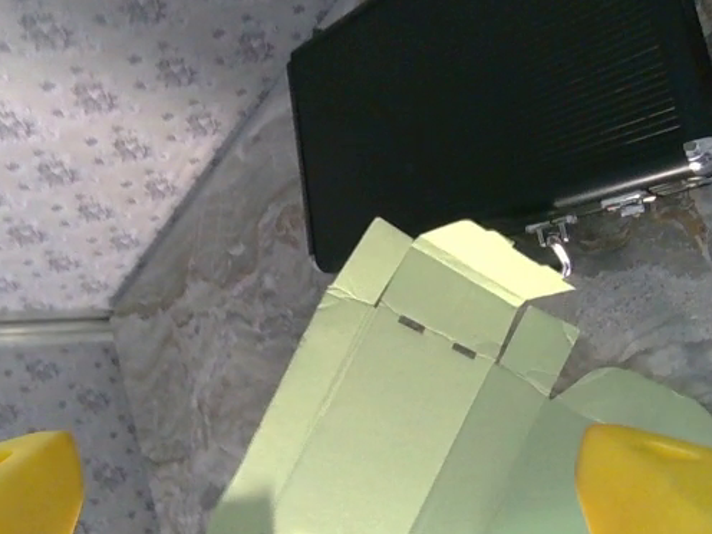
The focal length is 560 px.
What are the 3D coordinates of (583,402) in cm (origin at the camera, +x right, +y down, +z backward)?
(15.0, 9.0, -38.3)

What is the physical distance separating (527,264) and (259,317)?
0.36 meters

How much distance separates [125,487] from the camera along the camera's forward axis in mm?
792

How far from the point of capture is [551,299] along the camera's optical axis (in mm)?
401

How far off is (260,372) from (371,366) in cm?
32.5

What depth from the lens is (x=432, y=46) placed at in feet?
1.29

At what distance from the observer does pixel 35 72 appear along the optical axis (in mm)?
498

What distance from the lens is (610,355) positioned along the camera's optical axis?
374 mm

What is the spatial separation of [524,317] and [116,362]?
2.420 feet

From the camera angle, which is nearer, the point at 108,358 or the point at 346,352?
the point at 346,352

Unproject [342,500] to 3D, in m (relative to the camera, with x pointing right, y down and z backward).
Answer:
(-0.008, 0.129, -0.315)

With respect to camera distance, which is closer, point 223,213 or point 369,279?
point 369,279

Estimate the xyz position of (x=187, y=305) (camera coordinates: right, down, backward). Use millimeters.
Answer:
(-218, 49, -715)

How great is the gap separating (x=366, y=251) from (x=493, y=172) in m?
0.11

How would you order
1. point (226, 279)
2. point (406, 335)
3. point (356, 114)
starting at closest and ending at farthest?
point (406, 335) → point (356, 114) → point (226, 279)

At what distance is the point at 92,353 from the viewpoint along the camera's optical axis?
875 mm

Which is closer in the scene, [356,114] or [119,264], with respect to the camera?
[356,114]

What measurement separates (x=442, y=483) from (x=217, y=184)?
1.515 ft

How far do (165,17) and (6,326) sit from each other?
0.54m

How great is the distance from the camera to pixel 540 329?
37.3 cm

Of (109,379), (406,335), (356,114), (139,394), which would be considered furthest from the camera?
(109,379)

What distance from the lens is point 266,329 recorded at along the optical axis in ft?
1.99

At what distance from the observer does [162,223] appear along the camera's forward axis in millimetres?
770
